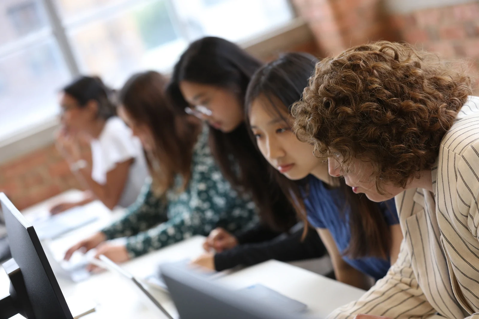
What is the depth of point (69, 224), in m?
2.961
